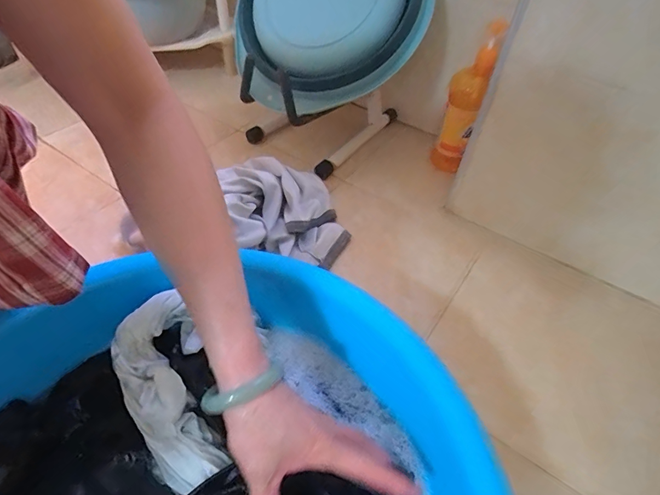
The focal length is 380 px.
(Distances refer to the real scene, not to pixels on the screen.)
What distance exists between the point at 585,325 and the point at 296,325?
17.86 inches

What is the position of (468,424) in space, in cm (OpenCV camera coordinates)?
(11.2, 14.3, 31.0)

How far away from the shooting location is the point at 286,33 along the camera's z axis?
2.307ft

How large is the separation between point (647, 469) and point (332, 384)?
384 millimetres

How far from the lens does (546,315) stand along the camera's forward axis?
597 millimetres

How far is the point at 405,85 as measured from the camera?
2.997ft

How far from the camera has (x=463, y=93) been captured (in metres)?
0.700

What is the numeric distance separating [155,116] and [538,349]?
1.848ft

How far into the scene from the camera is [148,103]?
27.0 cm

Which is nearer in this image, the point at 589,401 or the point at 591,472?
the point at 591,472

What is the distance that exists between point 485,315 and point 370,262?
196 mm

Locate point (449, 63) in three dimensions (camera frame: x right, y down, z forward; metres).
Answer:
(0.231, -0.354, 0.742)

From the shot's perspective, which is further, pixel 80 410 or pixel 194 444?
pixel 80 410

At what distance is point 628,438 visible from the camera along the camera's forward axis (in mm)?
469

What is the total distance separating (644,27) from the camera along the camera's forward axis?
377mm

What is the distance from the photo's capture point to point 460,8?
2.546 feet

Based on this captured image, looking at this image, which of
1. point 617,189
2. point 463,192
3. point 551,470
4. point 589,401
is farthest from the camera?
point 463,192

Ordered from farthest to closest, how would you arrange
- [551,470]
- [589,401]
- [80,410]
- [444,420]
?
[589,401], [551,470], [80,410], [444,420]

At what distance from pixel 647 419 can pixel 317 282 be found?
0.452 metres

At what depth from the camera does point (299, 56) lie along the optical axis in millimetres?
698

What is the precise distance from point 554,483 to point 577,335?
0.227 m

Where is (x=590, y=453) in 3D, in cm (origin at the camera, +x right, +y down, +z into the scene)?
(30.9, 24.4, 45.7)

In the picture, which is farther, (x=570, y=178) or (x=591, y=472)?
(x=570, y=178)
